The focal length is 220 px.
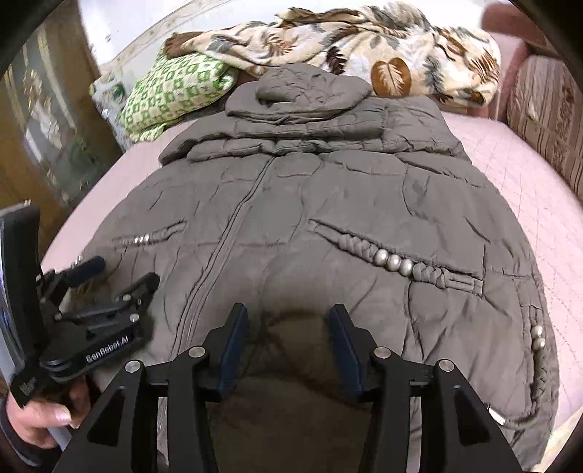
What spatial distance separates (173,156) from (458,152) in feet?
1.462

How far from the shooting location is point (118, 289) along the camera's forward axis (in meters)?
0.173

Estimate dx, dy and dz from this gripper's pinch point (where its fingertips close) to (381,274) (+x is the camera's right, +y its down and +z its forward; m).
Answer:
(0.058, -0.021, 0.005)

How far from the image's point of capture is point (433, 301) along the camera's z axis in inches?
4.47

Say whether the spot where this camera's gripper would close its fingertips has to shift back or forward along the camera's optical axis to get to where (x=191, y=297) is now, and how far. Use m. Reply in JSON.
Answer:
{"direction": "forward", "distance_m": 0.021}

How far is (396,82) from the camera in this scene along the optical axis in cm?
39.1

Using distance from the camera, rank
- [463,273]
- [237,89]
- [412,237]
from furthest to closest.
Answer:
[237,89], [412,237], [463,273]

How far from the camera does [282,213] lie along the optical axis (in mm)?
187

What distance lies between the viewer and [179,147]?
0.315 metres

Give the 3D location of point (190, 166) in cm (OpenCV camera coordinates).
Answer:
(-14.7, -12.8, 29.9)

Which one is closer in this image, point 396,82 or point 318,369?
point 318,369

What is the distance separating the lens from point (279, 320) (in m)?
0.125

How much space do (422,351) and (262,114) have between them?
325 millimetres

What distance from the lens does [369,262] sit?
0.469 ft

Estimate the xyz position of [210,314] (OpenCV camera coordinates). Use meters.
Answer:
(-0.051, 0.042, 0.138)

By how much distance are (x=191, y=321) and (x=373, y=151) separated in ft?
0.868

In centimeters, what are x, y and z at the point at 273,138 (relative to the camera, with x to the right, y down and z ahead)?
(-2.0, -15.1, 27.5)

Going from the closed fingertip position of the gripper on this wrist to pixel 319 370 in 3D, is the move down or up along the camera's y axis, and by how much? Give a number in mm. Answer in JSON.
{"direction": "down", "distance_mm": 25}

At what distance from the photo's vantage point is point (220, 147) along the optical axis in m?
0.287

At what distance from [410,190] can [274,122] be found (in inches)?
7.76

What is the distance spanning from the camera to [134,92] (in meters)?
0.554

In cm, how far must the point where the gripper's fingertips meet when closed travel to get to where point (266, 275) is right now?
3.1

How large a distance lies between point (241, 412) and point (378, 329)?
0.087m

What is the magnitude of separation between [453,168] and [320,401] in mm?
247

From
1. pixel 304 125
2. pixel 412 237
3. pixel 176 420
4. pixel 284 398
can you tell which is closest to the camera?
pixel 176 420

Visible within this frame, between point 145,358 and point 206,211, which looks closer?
point 145,358

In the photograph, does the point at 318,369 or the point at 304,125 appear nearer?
the point at 318,369
